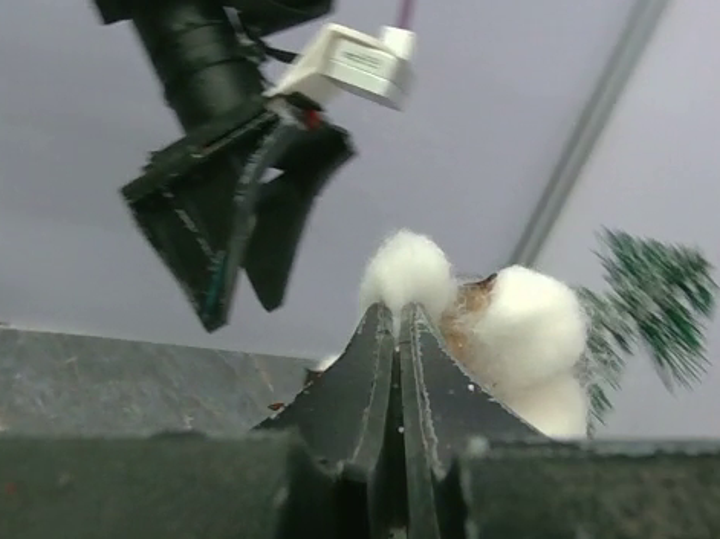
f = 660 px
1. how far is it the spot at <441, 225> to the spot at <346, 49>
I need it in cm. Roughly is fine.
57cm
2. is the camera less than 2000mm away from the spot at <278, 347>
yes
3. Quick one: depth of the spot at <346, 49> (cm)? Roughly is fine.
35cm
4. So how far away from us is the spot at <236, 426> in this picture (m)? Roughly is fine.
0.70m
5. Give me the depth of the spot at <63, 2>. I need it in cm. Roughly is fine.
64cm
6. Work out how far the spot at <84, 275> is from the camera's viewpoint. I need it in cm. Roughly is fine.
78cm
